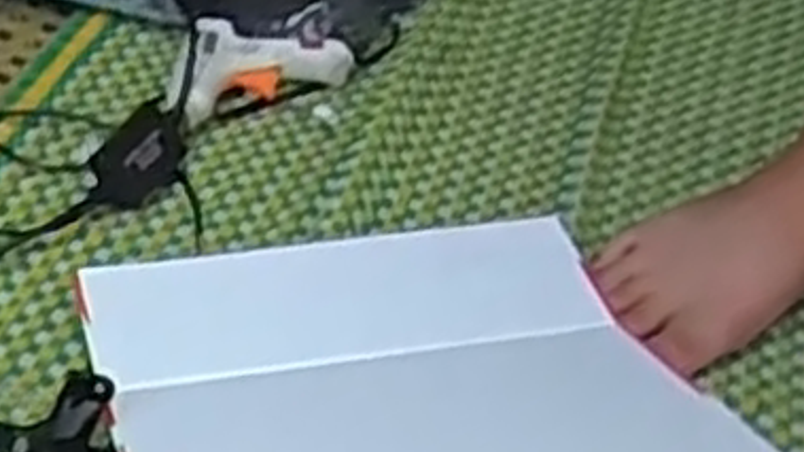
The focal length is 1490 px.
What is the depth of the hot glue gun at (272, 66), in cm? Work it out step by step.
Edges: (166, 97), (348, 45)
True size ~ 12.3 cm
Size in pixels = sqrt((348 - 166)**2 + (97 - 45)**2) = 189 px
Depth = focal length * true size / size in pixels = 1490 * 12.3 / 189 = 97.0 cm
